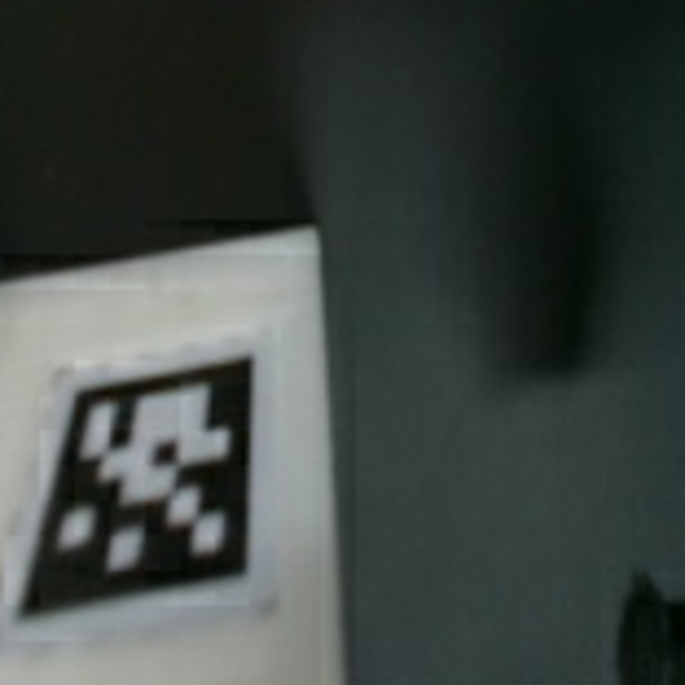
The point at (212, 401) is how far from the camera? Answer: 9.0 cm
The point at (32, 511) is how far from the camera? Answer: 8.3 cm
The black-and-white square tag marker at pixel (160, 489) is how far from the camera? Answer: 8.4 cm
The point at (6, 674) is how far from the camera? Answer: 7.2 cm
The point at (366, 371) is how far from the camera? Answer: 9.9 cm
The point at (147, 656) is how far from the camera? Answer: 7.2 cm
